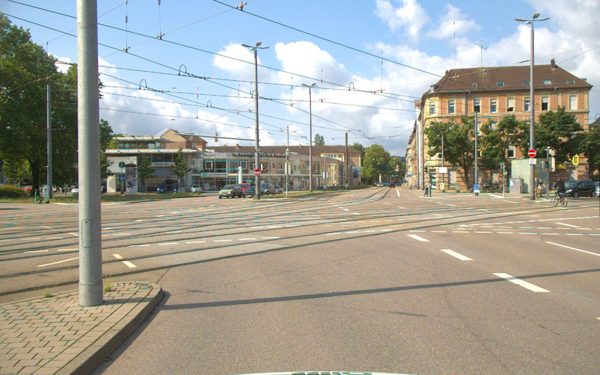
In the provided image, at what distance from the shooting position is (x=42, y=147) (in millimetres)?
60053

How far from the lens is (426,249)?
12.3 metres

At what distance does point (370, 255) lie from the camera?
11.2m

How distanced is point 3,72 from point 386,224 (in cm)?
4950

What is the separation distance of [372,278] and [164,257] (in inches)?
183

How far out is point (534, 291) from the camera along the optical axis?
7.72 meters

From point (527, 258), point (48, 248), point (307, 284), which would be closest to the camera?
point (307, 284)

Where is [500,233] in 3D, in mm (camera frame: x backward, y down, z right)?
(-16093, 1487, 6231)

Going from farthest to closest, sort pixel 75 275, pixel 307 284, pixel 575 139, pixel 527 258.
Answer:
pixel 575 139
pixel 527 258
pixel 75 275
pixel 307 284

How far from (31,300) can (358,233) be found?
35.4 ft

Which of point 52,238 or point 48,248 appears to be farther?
point 52,238

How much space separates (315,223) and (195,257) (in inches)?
370

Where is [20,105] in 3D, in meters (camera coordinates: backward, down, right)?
(-53.59, -7.97, -30.22)

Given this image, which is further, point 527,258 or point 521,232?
point 521,232

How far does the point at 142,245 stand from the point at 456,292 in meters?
8.39

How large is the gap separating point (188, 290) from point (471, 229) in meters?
12.1

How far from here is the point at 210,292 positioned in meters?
7.28

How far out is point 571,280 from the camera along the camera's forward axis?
8616mm

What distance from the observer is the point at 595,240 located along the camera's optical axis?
14.6 metres

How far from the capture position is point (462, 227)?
1773 centimetres

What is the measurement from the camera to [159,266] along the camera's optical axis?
960 centimetres

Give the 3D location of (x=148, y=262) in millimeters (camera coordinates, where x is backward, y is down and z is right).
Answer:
(-9883, 1464, -3055)

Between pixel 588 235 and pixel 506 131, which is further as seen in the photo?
pixel 506 131
